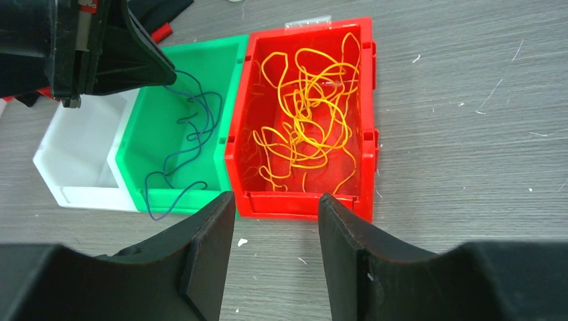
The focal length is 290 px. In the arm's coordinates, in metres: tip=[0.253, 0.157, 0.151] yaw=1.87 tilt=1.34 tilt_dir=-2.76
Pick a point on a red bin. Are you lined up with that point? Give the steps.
Red bin: pixel (305, 204)
Where the gripper would land if lowered vertically: (324, 245)
Gap right in the picture ≈ -0.006 m
Gap up in the picture ≈ 0.028 m
Picture right, in the arm's axes = (cos(yaw), sin(yaw)) = (cos(1.87), sin(1.87)) = (-0.295, 0.956)
Picture up, in the arm's axes = (-sin(yaw), cos(yaw)) = (-0.956, -0.295)
Move = gap right * picture right + gap up * picture up = -0.006 * (-0.295, 0.956) + 0.028 * (-0.956, -0.295) = (-0.025, -0.014) m
New position = tip + move = (0.253, 0.157) + (-0.025, -0.014) = (0.228, 0.143) m
Length of the move = sqrt((-0.025)^2 + (-0.014)^2) = 0.029 m
Lined up (within 0.02 m)? 0.029 >= 0.02, so no
